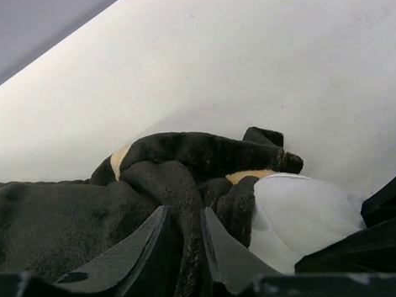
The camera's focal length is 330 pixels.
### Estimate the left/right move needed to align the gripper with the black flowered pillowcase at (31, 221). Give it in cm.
Left 12.1cm.

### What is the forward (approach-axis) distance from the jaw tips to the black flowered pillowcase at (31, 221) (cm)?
Approx. 4.6cm.

